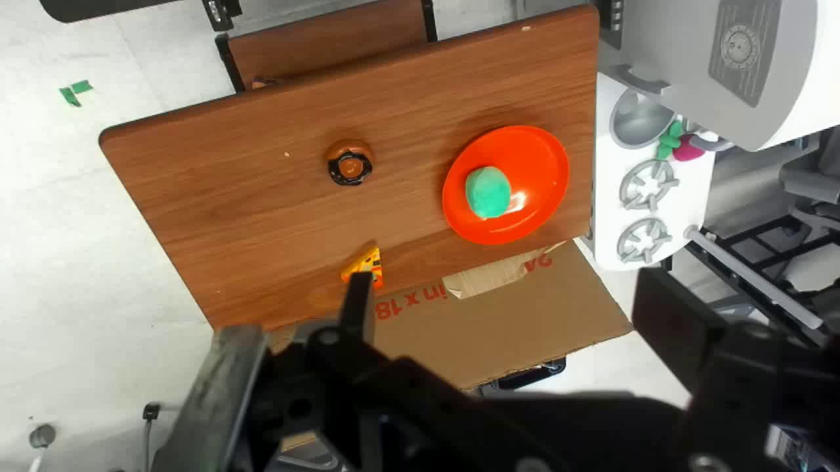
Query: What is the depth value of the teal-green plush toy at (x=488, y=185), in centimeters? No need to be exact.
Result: 64
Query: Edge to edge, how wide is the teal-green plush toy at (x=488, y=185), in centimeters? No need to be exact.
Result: 6
